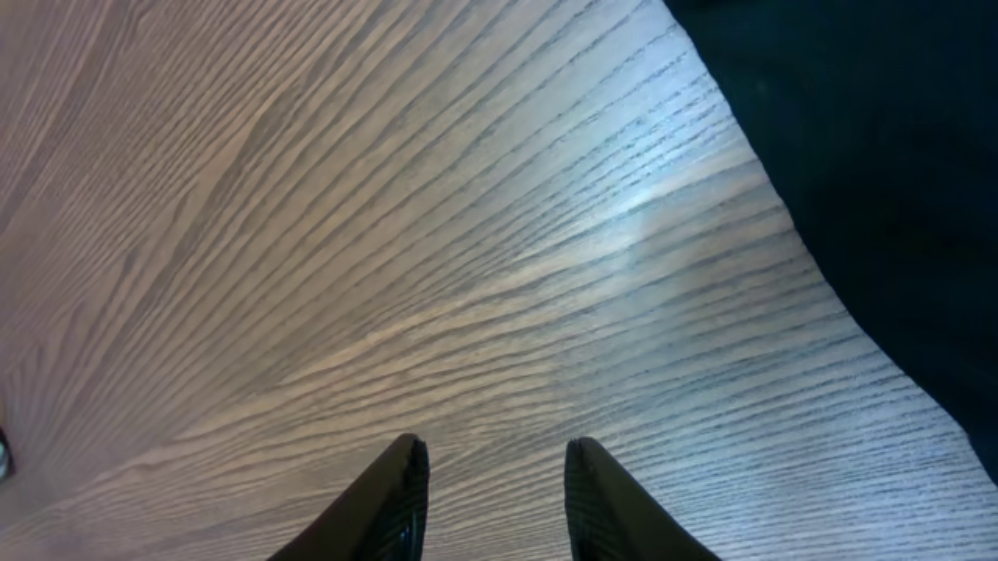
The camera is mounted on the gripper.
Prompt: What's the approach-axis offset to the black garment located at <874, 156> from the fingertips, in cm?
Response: 7.0

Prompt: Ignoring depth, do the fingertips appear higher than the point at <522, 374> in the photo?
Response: no

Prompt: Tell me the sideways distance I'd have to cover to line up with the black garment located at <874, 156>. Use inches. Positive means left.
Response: -4.1

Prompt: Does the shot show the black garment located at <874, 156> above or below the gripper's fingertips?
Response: above

